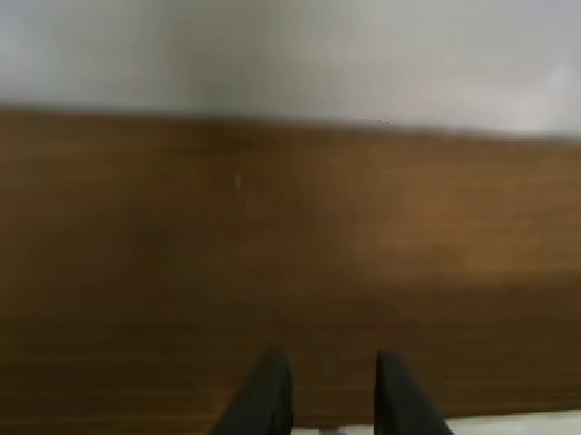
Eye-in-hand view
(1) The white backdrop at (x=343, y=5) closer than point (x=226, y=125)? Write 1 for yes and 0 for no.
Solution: 1
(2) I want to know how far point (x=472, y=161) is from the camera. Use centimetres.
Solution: 26.7 centimetres
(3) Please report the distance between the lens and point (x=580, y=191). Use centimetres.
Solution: 26.3 centimetres
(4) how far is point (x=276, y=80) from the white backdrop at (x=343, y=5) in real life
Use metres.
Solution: 0.057 metres
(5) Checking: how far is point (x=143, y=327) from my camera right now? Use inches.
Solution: 9.1 inches
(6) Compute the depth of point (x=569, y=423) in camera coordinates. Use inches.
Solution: 8.6 inches
